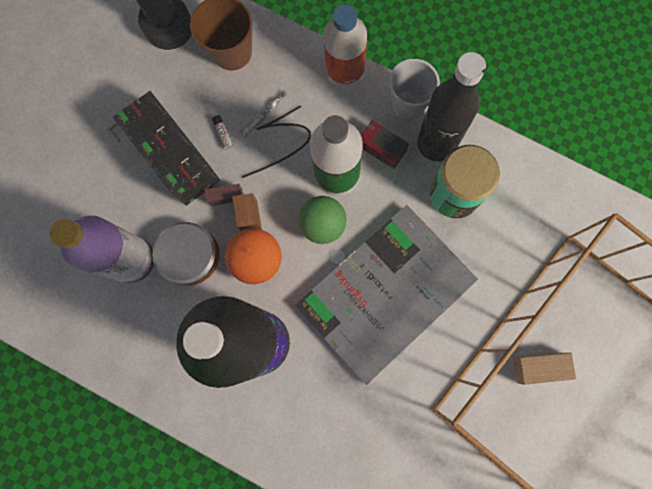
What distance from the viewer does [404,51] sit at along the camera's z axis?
5.642 ft

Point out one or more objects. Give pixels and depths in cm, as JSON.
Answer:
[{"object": "book", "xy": [386, 293], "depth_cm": 76.9}, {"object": "can", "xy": [465, 180], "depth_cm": 69.9}, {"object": "box", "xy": [166, 148], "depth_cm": 75.8}, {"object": "bottle", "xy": [230, 342], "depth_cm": 50.5}]

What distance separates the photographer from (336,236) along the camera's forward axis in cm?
76.1

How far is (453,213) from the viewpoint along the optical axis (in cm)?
77.2

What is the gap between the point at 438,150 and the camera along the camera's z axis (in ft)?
2.537

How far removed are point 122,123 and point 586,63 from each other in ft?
4.817

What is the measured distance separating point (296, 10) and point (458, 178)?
1.261m

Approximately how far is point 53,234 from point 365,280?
1.255 ft

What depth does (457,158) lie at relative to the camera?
0.705 metres

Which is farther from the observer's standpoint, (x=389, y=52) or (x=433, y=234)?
(x=389, y=52)

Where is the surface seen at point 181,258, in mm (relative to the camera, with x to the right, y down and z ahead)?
(-194, 19, 771)

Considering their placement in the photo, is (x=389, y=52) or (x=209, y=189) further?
(x=389, y=52)

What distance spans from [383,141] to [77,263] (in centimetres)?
42.3

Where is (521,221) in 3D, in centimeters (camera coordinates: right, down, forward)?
(28.1, -3.3, 79.9)

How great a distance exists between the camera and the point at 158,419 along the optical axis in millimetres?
769

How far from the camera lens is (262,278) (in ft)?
2.454

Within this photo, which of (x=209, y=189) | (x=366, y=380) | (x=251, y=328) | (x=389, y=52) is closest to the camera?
(x=251, y=328)

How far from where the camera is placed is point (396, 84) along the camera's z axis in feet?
2.630
